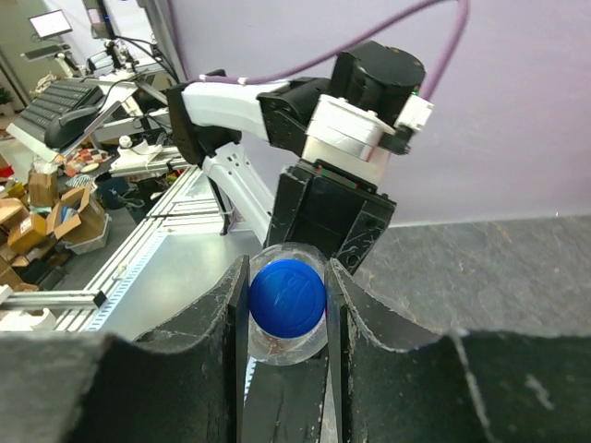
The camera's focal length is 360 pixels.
the surface at (54, 28) distance from viewpoint: 354.3 centimeters
range the surface at (114, 320) to the surface at (286, 34): 65.4 centimeters
the surface at (114, 320) camera depth: 72.5 centimeters
the surface at (286, 34) z distance from camera: 67.3 centimeters
camera-to-surface at (524, 229) distance: 70.4 centimeters
